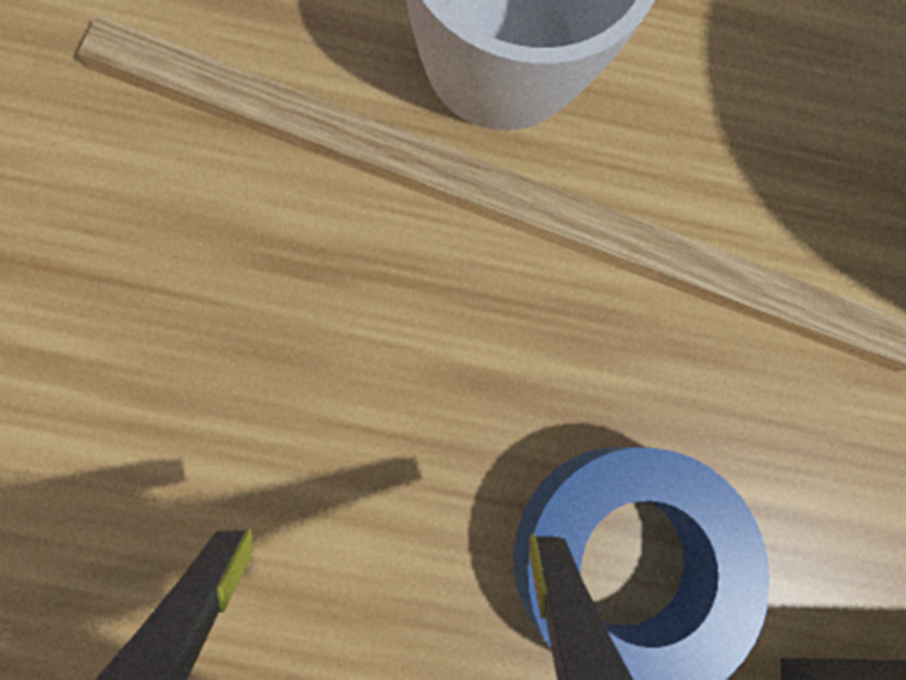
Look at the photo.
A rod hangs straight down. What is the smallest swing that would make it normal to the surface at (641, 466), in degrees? 0
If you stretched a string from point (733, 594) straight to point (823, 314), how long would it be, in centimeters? 8
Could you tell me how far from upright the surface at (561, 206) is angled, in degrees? 90
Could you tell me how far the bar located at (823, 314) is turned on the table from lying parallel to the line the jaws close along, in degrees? 19
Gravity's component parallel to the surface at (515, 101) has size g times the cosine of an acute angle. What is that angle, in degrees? 8
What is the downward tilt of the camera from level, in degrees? 80
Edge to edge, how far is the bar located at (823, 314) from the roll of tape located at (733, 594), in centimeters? 4
